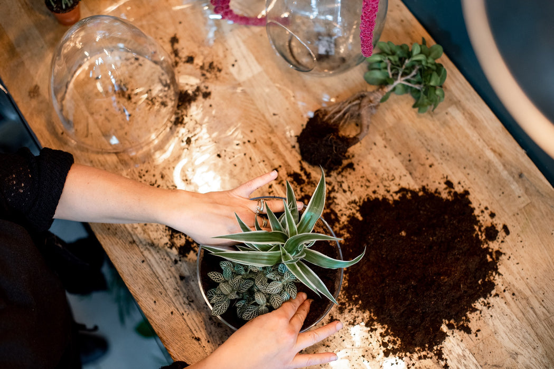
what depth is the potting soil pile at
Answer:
Roughly 711 mm.
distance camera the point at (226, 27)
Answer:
Roughly 812 mm.
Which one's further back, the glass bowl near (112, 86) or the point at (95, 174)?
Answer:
The glass bowl near (112, 86).
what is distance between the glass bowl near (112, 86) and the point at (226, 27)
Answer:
Roughly 192 mm.
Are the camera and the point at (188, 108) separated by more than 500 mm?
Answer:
Yes.
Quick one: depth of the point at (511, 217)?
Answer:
Roughly 733 mm.
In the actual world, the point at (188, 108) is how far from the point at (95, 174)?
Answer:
Roughly 191 mm.
